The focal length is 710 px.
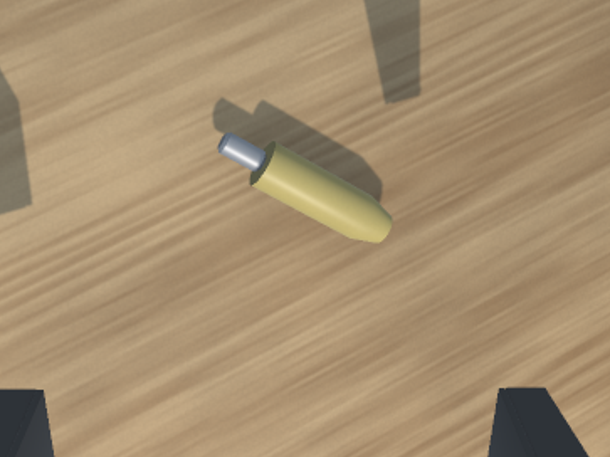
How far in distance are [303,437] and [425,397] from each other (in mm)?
35

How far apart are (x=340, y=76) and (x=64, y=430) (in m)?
0.108

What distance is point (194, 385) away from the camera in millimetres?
179

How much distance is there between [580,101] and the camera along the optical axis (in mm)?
194

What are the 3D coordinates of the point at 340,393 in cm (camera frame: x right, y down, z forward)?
(0.9, 4.3, 19.1)

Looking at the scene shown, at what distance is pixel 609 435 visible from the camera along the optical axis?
0.219 meters

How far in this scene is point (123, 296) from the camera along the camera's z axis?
0.556 feet

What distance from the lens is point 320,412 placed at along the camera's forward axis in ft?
0.624

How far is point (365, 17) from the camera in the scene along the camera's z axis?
0.565 ft

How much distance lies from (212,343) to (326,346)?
0.030 meters

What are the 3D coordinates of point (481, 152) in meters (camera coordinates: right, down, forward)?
(0.047, -0.020, 0.188)

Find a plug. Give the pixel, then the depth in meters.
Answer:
[310, 189], 0.165 meters

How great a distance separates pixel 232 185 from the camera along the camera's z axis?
17.1 cm

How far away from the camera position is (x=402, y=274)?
189 mm
